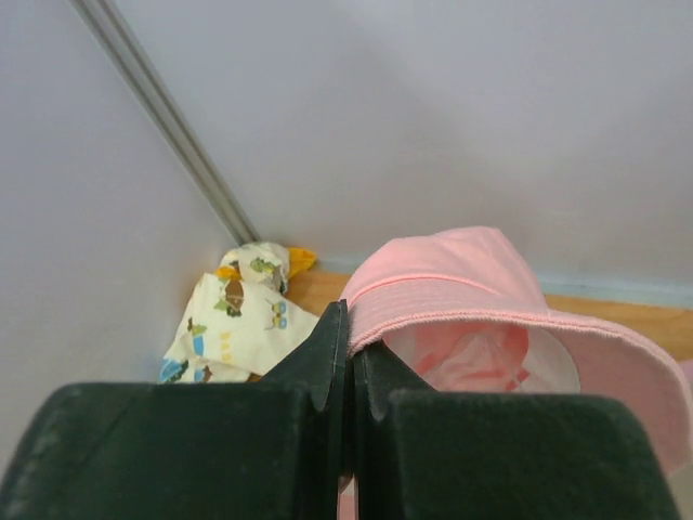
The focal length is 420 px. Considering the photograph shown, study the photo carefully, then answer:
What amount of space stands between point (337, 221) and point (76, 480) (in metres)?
0.668

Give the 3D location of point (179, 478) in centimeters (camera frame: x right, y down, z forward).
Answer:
(-1.2, 1.5, 3.0)

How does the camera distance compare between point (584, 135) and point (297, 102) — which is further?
point (297, 102)

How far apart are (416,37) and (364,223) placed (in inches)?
12.11

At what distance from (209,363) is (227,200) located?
27.2cm

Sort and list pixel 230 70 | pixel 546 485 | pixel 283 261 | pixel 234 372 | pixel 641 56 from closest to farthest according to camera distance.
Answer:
pixel 546 485 → pixel 641 56 → pixel 230 70 → pixel 234 372 → pixel 283 261

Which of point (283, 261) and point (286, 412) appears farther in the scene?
point (283, 261)

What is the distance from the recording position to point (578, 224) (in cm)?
54.4

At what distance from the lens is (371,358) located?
97 millimetres

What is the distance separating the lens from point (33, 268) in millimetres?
463

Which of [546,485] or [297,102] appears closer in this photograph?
[546,485]

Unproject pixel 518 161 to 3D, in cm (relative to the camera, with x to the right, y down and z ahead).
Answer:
(19.5, -12.0, 49.7)

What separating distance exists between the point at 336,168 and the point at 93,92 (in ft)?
1.030

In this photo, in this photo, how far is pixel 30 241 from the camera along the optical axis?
45.9 cm

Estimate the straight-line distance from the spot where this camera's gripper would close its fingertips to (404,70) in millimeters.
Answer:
380

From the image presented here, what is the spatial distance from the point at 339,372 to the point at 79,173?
1.779ft

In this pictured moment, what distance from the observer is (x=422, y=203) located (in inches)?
23.61

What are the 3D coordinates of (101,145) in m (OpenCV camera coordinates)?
(-0.315, -0.148, 0.523)

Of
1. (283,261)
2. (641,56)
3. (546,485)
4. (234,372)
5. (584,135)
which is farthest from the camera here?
(283,261)

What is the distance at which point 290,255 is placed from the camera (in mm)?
783

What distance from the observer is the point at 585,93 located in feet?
1.348

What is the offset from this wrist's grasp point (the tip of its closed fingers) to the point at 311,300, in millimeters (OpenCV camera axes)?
(-72, 45, 588)

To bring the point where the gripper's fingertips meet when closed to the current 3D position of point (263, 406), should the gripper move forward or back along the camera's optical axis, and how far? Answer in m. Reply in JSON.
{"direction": "back", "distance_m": 0.116}

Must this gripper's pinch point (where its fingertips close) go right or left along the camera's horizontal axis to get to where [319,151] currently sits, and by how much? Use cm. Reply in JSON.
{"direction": "left", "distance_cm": 4.5}

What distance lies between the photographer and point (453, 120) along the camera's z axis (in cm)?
48.0

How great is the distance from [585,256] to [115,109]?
656mm

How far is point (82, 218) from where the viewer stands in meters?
0.510
